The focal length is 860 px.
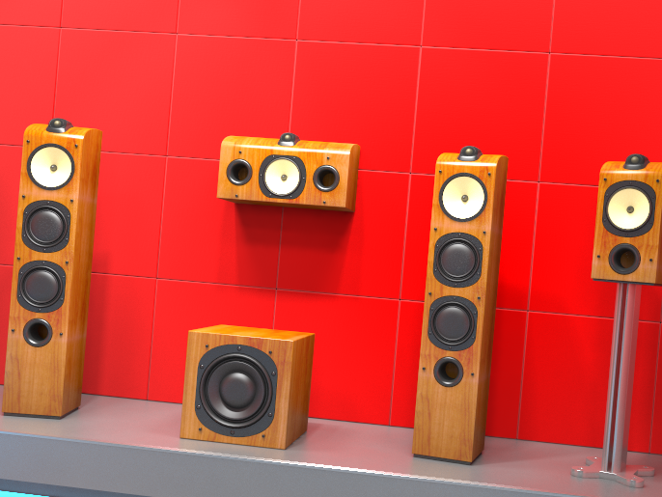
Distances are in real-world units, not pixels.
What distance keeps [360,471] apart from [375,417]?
2.61 ft

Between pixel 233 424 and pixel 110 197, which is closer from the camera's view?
pixel 233 424

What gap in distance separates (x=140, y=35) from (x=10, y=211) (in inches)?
36.0

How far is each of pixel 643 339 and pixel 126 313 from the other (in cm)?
206

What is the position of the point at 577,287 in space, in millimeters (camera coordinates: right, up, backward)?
(946, -148, -3232)

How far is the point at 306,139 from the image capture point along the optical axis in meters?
3.44

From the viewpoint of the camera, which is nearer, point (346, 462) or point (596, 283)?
point (346, 462)

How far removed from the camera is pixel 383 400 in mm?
3355

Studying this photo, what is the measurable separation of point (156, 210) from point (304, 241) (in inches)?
24.7

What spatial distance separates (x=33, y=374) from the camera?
3.03 meters

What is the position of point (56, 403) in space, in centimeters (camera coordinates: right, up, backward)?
(-95, -54, -303)

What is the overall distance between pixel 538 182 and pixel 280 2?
4.13ft

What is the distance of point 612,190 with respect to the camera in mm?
2712

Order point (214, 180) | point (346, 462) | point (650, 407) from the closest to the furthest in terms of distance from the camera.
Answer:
point (346, 462) → point (650, 407) → point (214, 180)

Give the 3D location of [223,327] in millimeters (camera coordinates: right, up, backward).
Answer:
(-383, -284, -3082)

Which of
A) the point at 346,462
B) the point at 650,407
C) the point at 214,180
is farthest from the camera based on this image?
the point at 214,180

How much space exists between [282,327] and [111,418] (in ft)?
2.42

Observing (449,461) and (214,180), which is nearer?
(449,461)

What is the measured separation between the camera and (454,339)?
2.79 metres

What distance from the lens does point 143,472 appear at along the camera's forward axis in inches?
106

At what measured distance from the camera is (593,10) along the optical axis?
3.25 meters

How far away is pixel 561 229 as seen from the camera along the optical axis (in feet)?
10.7

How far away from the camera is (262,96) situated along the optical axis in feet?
11.4
